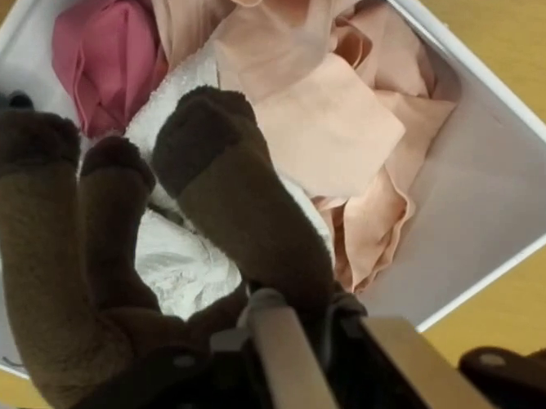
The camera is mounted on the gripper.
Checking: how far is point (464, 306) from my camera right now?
0.634 m.
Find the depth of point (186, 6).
0.346 m.
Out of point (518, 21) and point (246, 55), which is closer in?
Point (246, 55).
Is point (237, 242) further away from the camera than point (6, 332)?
No.
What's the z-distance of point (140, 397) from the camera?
0.101 m.
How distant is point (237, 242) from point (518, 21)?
0.380 m.
